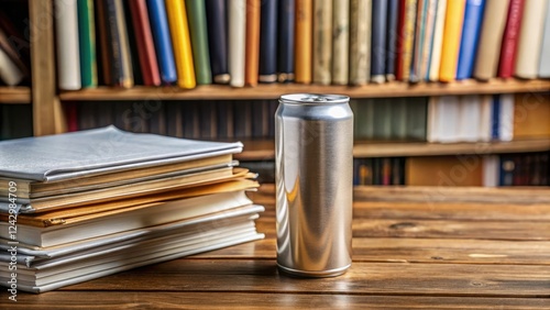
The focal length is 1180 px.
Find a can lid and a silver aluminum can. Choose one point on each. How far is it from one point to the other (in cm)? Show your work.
Can lid: pixel (314, 99), depth: about 101.4 cm
Silver aluminum can: pixel (315, 184), depth: about 100.7 cm
Gap across the image: about 7.2 cm
Depth gap = 101.4 - 100.7 = 0.7 cm
Straight-line distance = sqrt(gap across the image^2 + depth gap^2) = sqrt(7.2^2 + 0.7^2) = 7.2 cm
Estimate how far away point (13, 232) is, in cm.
101.2
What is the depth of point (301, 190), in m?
1.009
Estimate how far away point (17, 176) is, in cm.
100.0
